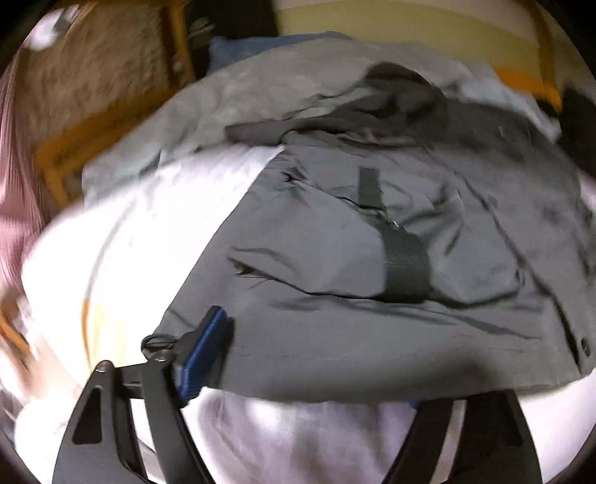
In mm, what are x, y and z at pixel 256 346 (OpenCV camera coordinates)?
(-18, 44, 95)

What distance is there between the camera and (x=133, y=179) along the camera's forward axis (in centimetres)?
39.0

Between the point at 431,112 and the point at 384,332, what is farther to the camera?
the point at 431,112

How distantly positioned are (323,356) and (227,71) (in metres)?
0.800

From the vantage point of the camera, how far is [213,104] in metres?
0.545

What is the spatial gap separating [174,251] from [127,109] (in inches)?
37.28

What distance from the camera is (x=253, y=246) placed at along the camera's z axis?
150mm

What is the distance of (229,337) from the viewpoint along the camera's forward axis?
0.324ft

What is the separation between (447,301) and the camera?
4.37 inches

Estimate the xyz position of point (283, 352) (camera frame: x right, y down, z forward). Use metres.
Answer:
(-0.006, 0.045, 0.092)

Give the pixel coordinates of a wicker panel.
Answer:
[104,75]

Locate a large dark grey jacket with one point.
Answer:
[372,260]

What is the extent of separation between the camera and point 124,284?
0.168 metres

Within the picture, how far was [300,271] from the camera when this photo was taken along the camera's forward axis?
133 mm

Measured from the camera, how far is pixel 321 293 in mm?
123

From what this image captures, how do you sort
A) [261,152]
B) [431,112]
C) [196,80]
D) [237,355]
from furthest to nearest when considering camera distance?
[196,80], [431,112], [261,152], [237,355]

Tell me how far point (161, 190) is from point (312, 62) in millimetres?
561

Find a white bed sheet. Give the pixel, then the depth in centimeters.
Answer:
(130, 223), 23.2 centimeters

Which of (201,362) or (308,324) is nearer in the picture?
(201,362)

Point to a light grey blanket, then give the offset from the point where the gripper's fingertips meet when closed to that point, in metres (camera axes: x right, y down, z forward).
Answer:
(242,97), offset (-0.148, -0.449, 0.386)

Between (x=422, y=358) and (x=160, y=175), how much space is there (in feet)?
1.427
